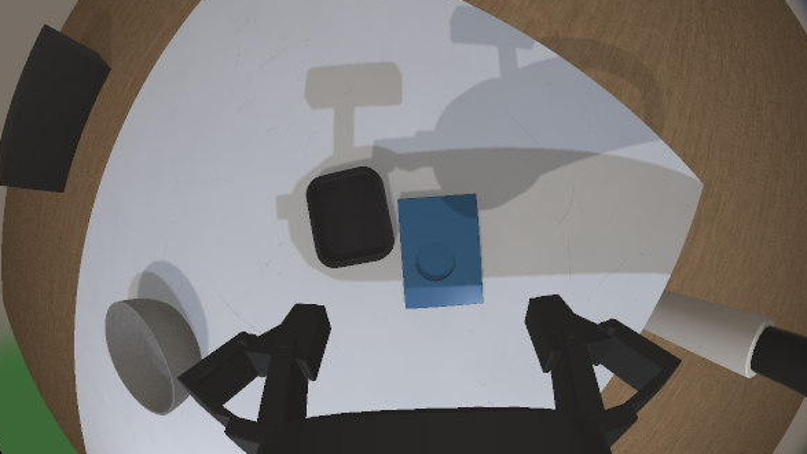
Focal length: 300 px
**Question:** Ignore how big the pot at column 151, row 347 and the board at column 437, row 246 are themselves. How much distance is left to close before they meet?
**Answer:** 21.4 centimetres.

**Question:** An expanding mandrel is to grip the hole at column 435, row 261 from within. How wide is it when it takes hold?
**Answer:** 2.9 centimetres.

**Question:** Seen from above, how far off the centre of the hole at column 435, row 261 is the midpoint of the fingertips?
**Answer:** 0.8 centimetres.

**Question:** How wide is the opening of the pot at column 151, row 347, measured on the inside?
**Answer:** 11.3 centimetres.

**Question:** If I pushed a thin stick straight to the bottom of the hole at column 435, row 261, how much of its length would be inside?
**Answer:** 0.5 centimetres.

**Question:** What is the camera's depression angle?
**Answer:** 85 degrees.

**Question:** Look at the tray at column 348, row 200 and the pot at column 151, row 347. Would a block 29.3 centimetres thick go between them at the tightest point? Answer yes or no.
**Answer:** No.

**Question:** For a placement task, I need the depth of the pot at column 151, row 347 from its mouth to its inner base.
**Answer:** 5.1 centimetres.

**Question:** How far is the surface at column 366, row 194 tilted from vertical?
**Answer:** 90 degrees.

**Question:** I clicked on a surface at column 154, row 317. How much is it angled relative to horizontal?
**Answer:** 87 degrees.

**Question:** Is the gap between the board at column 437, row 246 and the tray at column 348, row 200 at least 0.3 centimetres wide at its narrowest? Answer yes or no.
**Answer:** Yes.

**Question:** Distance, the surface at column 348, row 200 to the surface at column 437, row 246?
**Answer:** 7.6 centimetres.

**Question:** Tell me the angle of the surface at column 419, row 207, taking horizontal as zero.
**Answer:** 0 degrees.

